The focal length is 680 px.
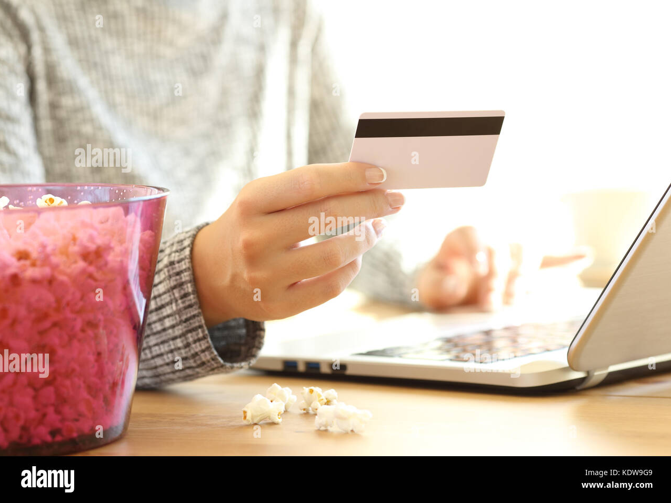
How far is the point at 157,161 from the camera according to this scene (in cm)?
126

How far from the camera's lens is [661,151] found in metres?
2.43

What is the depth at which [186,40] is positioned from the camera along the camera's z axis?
4.31 ft

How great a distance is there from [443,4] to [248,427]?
288cm

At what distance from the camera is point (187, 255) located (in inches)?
25.2

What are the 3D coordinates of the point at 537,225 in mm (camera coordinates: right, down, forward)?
(770, -97, 2606)

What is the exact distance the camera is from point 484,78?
287 centimetres

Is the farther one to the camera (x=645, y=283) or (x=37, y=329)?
(x=645, y=283)

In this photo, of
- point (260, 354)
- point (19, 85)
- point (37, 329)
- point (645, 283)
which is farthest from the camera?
point (19, 85)

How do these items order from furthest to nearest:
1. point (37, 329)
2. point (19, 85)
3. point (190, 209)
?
1. point (190, 209)
2. point (19, 85)
3. point (37, 329)

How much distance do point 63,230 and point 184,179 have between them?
0.89 metres

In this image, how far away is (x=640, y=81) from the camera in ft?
7.89

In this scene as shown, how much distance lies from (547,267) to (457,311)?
321 millimetres

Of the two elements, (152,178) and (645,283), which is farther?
(152,178)

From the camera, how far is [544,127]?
2.73 m

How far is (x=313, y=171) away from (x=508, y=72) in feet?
7.98

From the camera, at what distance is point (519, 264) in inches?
47.7

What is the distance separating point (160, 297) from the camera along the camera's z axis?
0.65 meters

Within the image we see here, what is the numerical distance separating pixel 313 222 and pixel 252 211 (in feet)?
0.17

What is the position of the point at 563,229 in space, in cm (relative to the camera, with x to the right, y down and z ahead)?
(47, -5, 142)

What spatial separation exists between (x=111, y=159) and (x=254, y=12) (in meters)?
0.48

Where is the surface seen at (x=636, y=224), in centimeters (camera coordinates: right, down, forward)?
(57, -5, 129)

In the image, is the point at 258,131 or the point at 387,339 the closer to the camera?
the point at 387,339
